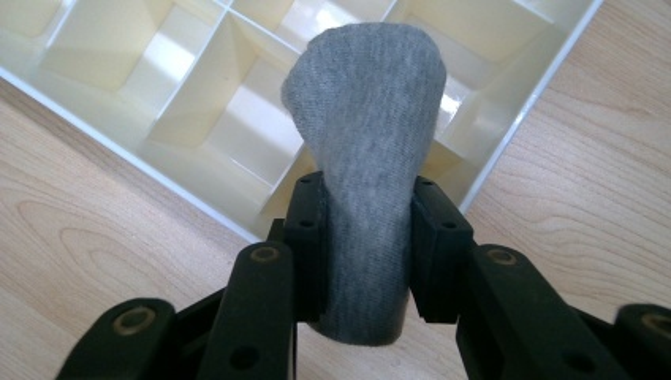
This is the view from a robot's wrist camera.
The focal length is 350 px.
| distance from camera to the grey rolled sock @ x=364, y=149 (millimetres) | 83 |
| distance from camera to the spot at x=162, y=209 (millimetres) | 192 |
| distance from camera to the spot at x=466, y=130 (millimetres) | 162 |
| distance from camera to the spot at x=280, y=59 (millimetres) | 167 |
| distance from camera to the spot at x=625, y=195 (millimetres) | 181 |
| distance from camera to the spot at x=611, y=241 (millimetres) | 181 |
